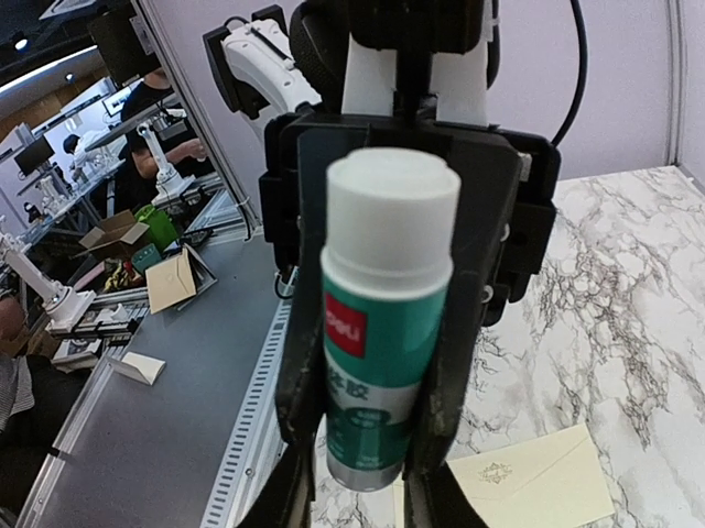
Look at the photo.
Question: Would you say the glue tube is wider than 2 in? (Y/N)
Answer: N

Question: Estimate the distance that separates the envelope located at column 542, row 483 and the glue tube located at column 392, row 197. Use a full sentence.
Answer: From the envelope located at column 542, row 483 to the glue tube located at column 392, row 197 it is 15.6 in.

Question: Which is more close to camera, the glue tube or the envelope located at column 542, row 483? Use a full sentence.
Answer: Comparing how far the glue tube and the envelope located at column 542, row 483 are from the camera, the nearer is the glue tube.

